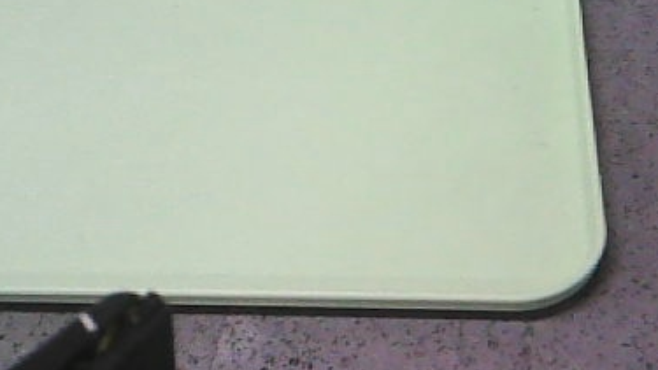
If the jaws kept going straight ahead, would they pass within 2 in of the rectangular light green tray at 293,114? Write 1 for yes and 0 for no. 0
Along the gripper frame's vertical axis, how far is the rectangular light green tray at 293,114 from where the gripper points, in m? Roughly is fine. down by 0.07 m
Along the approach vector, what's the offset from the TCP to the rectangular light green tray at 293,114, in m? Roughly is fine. 0.26 m
